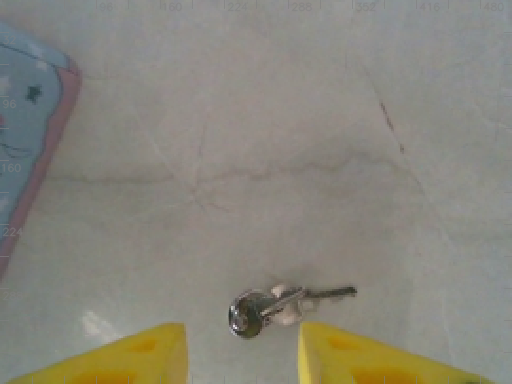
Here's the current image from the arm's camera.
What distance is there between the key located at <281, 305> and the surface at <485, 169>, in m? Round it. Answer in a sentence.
Between the key located at <281, 305> and the surface at <485, 169>, the distance is 0.08 meters.

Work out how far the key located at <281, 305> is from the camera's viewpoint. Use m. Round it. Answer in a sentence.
The camera's distance to the key located at <281, 305> comes out to 0.14 meters.

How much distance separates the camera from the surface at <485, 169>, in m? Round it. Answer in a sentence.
The surface at <485, 169> appears at a camera distance of 0.13 meters.

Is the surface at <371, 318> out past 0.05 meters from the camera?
yep

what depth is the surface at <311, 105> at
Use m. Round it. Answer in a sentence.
From where the picture was taken, the surface at <311, 105> is about 0.14 meters away.

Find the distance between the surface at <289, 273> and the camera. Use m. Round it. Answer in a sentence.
The range from the camera to the surface at <289, 273> is 0.14 meters.

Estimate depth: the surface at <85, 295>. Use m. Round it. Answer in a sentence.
The camera depth at the surface at <85, 295> is 0.15 meters.

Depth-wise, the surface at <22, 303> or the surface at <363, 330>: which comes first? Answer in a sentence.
Of the surface at <22, 303> and the surface at <363, 330>, the shallower in depth is the surface at <363, 330>.

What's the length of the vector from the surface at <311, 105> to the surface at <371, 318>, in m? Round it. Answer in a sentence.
The real-world distance between the surface at <311, 105> and the surface at <371, 318> is approximately 0.07 meters.

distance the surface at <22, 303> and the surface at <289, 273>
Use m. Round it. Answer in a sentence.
Going straight from the surface at <22, 303> to the surface at <289, 273> covers 0.11 meters.

